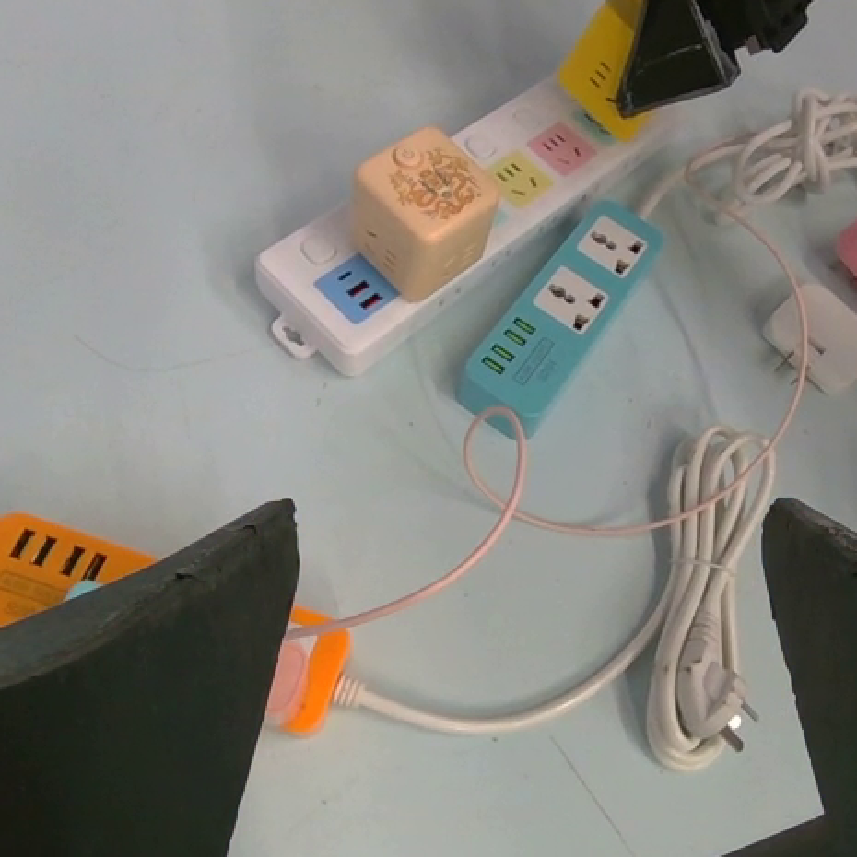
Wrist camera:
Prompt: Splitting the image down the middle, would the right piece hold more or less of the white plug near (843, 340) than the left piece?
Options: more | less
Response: more

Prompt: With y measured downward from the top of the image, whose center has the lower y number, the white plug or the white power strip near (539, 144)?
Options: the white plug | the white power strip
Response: the white power strip

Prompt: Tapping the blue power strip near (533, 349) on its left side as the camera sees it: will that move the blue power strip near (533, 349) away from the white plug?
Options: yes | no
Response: no

